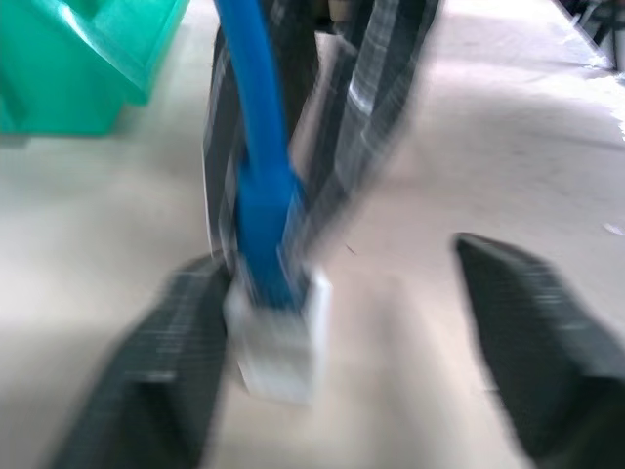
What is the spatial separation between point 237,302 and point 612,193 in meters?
0.17

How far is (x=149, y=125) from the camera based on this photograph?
6.98 inches

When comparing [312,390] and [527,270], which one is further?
[312,390]

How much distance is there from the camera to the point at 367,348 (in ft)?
0.36

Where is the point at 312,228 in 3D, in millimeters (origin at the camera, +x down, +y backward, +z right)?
(-1, -73, 0)

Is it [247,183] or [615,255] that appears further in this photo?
[615,255]

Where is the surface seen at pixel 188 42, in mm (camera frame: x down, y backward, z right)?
(-119, -234, -76)

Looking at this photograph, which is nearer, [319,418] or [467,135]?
[319,418]

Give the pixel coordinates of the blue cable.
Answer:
(260, 147)

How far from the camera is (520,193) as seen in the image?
15.9 cm

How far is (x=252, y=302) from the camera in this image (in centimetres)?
8.8

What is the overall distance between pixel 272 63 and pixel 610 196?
0.538ft

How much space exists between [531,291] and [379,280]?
60mm

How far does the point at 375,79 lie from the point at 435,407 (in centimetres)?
8.3

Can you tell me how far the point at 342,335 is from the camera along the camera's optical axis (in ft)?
0.37

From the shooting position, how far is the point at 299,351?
92 millimetres

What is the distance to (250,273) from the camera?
3.27 inches

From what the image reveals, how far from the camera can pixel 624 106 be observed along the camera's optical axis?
0.21 meters
